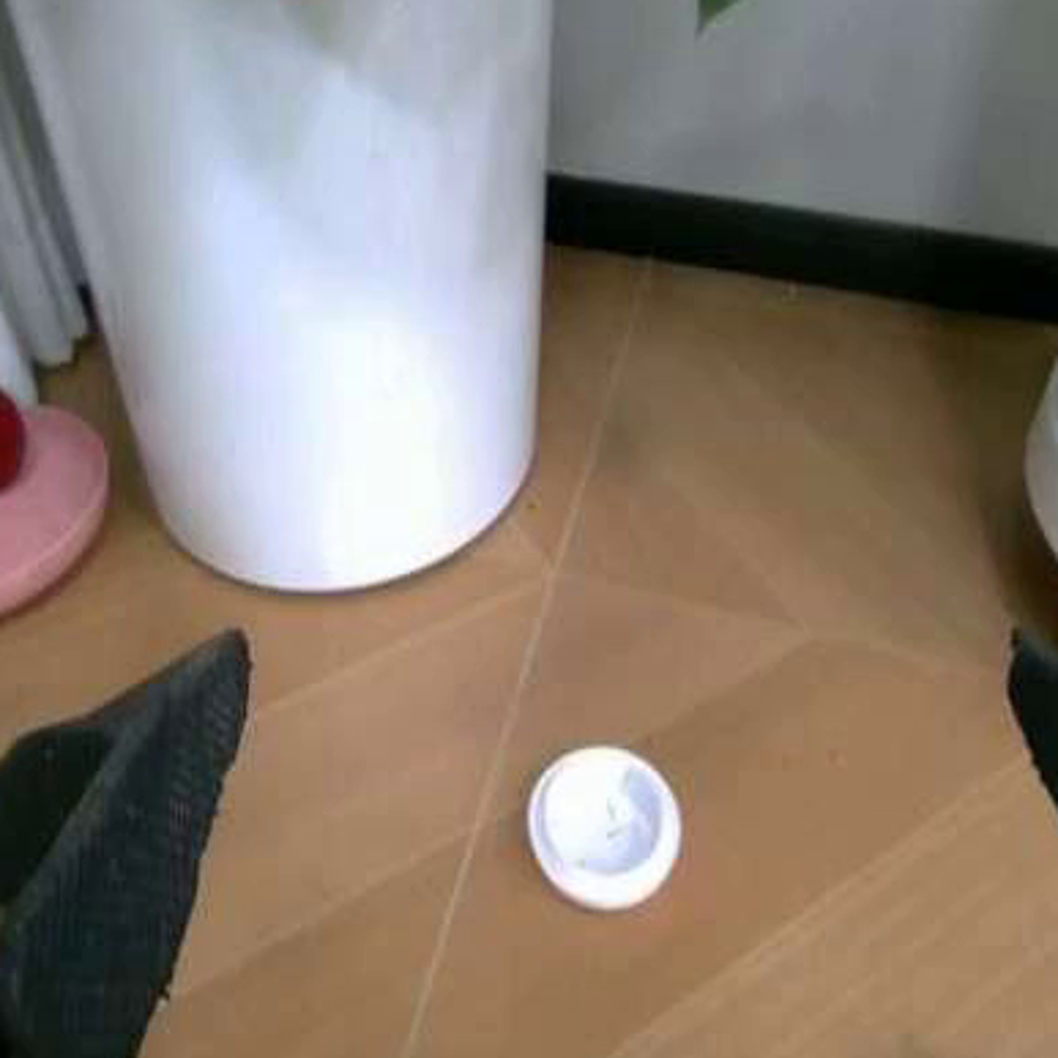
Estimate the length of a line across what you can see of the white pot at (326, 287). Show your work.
Real size ≈ 31.5 cm
Endpoints: (94, 287), (537, 287)
Size in pixels = 537 - 94 = 443 px
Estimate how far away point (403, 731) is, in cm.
60.8
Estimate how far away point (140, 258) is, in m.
0.56
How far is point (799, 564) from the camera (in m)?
0.71
